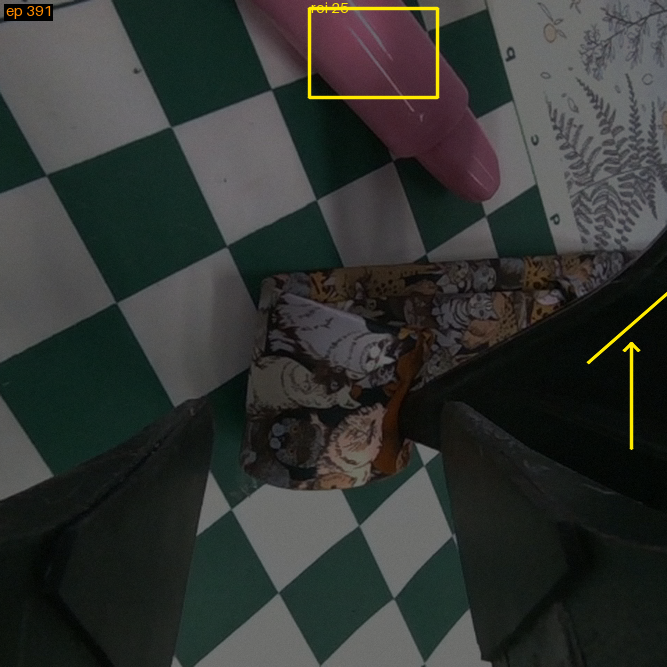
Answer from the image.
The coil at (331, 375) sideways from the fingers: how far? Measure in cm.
right by 0.2 cm
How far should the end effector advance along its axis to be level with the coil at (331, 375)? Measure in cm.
about 1.5 cm
